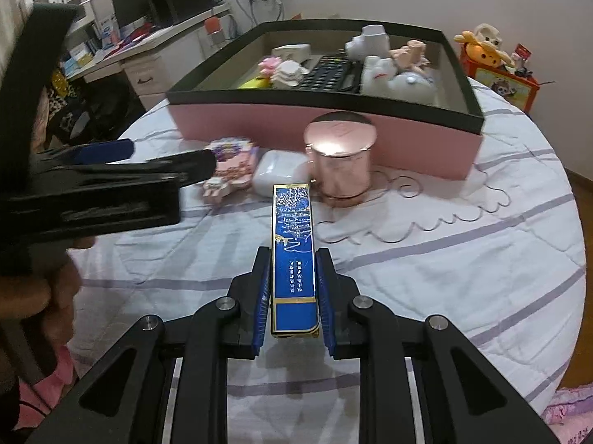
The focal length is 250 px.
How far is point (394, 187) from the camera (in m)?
0.178
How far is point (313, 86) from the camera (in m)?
0.246
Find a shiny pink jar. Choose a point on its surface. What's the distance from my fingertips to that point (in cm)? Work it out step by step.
Where the fingertips would meet: at (294, 262), depth ≈ 12.9 cm
Shiny pink jar: at (338, 139), depth ≈ 15.1 cm
Forward = object depth - fingertip depth = 15.1 - 12.9 = 2.2 cm
Right of the fingertips ≈ 2.7 cm
Down from the fingertips ≈ -6.9 cm
Straight-line distance = √(forward² + right² + down²) = √(2.2² + 2.7² + (-6.9)²) = 7.7 cm
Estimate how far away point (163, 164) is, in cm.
10.9
